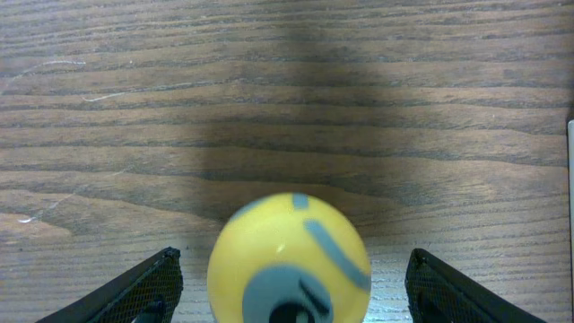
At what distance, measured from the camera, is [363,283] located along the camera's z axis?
87 millimetres

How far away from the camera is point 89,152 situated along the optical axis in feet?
0.498

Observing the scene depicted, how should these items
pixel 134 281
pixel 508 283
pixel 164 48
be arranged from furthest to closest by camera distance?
pixel 164 48, pixel 508 283, pixel 134 281

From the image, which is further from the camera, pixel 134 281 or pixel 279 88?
pixel 279 88

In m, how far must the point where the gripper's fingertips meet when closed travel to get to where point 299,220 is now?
0.019

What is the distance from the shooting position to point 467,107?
141mm

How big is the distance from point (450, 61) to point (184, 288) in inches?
6.80

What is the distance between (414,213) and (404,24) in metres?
0.095

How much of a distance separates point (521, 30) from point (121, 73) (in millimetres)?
208

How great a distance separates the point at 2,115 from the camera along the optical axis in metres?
0.157

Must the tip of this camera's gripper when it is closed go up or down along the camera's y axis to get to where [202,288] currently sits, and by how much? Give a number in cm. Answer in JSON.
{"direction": "down", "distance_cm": 2.7}

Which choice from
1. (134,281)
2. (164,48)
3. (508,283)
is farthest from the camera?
(164,48)

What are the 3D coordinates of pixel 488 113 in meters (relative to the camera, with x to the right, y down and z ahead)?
(0.097, -0.024, 0.140)

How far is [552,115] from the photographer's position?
0.138 metres

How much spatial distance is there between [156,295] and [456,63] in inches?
6.40

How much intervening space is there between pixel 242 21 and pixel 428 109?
0.106m

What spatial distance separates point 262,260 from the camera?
3.34 inches

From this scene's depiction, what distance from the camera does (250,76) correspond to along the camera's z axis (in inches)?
5.93

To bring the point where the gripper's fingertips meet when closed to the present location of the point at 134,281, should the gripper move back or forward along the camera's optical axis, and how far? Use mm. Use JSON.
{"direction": "back", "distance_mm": 22}

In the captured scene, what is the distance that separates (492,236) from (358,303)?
3.46 inches

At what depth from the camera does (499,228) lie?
134mm

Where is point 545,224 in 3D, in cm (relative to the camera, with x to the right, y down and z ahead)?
(11.8, 2.9, 13.3)

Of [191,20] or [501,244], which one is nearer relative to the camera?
[501,244]

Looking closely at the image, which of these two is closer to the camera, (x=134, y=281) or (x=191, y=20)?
(x=134, y=281)

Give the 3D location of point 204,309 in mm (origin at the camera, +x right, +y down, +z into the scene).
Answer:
(-41, 70, 139)

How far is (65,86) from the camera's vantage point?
15.7 cm

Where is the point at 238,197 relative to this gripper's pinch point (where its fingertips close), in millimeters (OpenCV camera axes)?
(-24, -16, 49)
